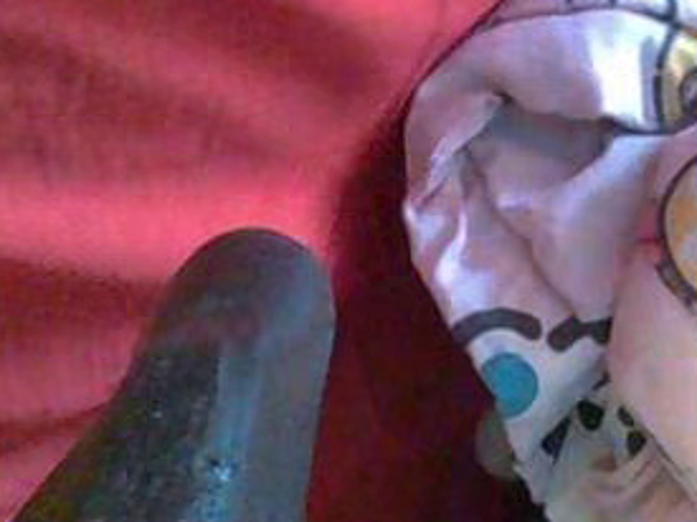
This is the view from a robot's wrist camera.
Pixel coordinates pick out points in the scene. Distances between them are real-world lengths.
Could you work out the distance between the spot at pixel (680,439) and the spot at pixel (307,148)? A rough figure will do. approx 6 inches
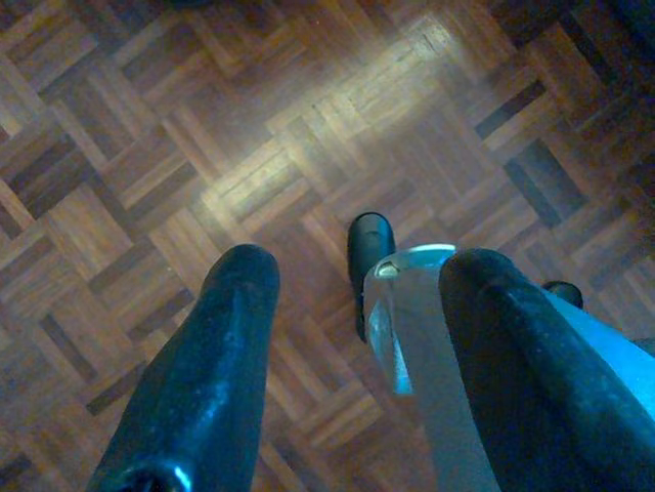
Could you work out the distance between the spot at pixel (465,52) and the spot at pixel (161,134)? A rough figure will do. approx 19 inches
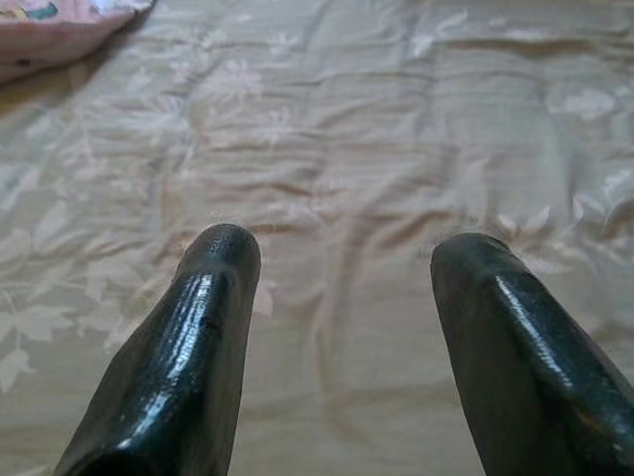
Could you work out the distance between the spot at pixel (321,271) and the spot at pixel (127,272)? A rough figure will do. approx 6 inches
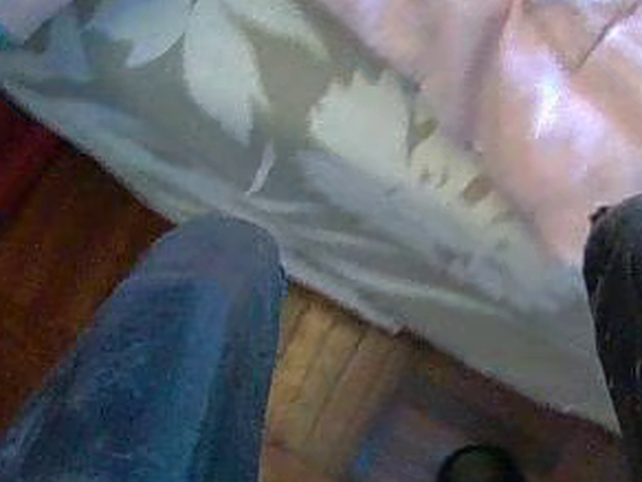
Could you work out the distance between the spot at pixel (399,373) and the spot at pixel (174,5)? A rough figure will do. approx 16 inches
